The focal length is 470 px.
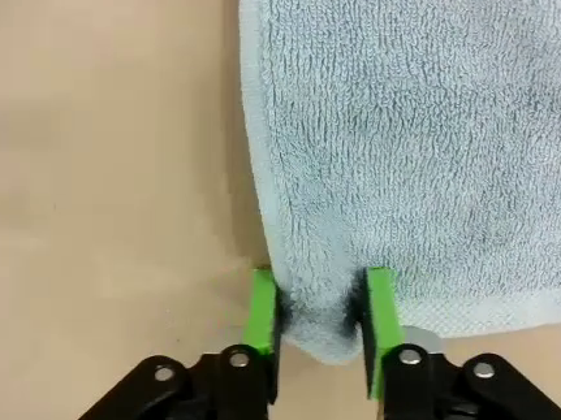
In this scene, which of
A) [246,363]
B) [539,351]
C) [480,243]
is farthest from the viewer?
[539,351]

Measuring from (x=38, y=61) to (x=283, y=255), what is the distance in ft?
0.324

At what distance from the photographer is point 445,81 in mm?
132

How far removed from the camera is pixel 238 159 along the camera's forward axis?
0.461 feet

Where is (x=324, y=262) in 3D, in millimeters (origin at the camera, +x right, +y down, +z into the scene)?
(14, 16, 148)

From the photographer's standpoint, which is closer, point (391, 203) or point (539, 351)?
point (391, 203)

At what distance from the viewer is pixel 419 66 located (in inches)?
5.13

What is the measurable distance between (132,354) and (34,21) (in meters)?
0.124

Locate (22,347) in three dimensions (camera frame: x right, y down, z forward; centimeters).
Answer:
(-10.8, 5.9, 17.3)

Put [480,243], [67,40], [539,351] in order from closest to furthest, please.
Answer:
[67,40] < [480,243] < [539,351]

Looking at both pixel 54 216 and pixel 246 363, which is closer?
pixel 246 363

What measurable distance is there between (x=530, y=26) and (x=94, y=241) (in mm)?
157

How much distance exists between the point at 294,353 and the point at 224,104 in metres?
0.092

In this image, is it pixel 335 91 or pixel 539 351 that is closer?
pixel 335 91

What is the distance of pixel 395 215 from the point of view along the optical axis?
14.6 cm

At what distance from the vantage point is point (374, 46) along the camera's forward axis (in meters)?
0.129

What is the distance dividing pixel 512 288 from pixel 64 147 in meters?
0.161

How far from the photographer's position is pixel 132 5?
4.87 inches

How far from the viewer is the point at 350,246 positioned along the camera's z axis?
149mm

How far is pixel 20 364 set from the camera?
6.94 inches

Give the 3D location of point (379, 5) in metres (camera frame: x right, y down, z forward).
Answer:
(0.028, -0.058, 0.124)

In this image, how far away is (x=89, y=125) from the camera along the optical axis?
137 millimetres

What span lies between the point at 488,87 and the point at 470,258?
2.26 inches
